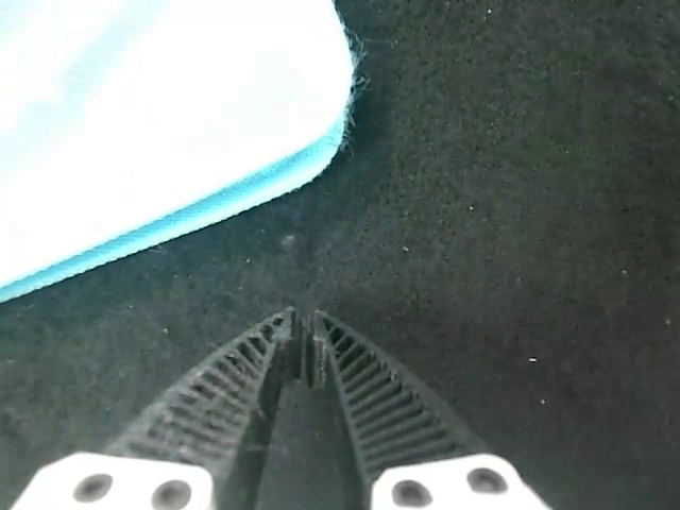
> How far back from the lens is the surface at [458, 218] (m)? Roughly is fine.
0.16 metres
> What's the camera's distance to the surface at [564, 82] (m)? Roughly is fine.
0.16 metres
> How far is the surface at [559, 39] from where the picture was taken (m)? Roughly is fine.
0.16 metres
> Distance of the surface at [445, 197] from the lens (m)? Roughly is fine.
0.16 metres
